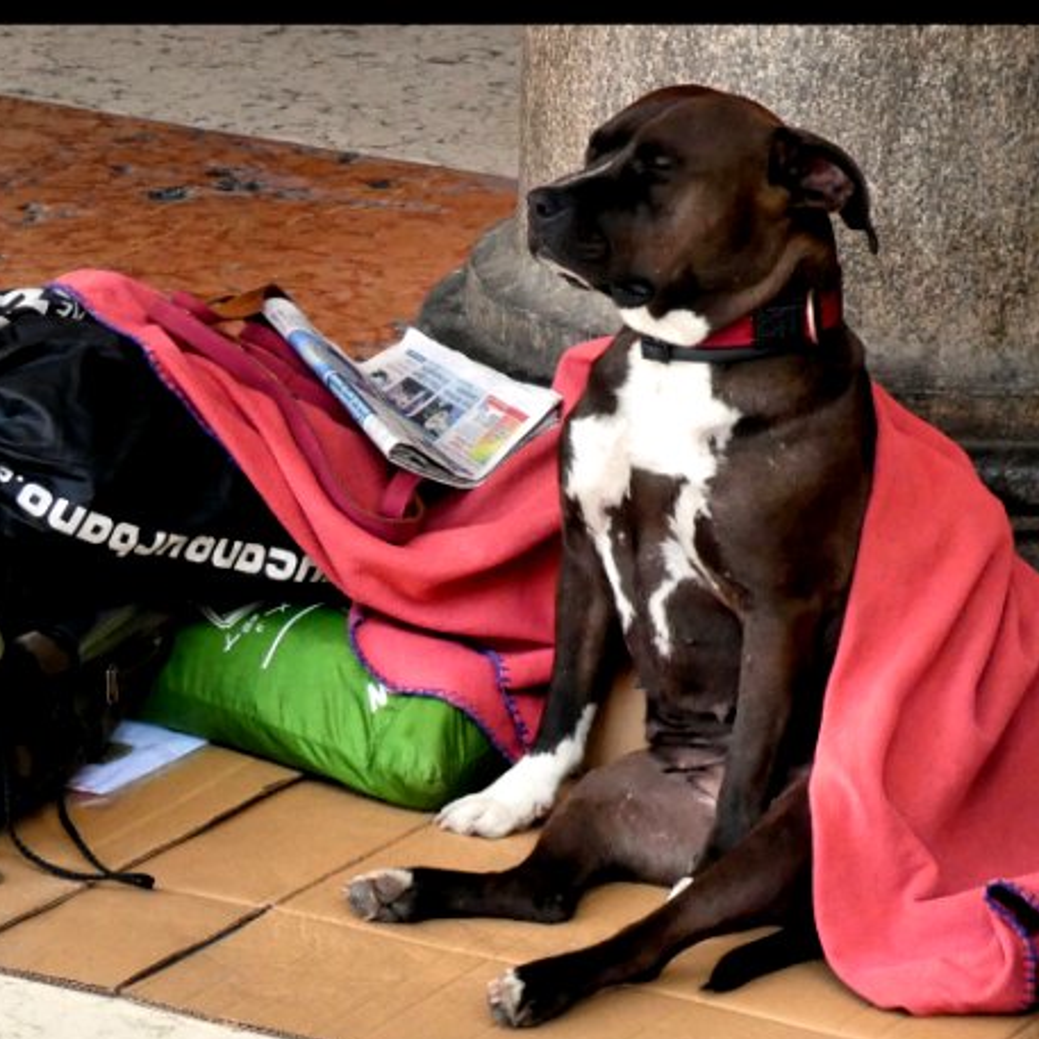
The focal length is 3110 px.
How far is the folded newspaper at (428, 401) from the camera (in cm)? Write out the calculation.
Endpoints: (261, 303), (543, 429)
Actual span ≈ 38.6 cm
Span in pixels = √((543 − 261)² + (429 − 303)²) = 309 px
Depth = focal length × actual span ÷ span in pixels = 3110 × 38.6 ÷ 309 = 388.5 cm
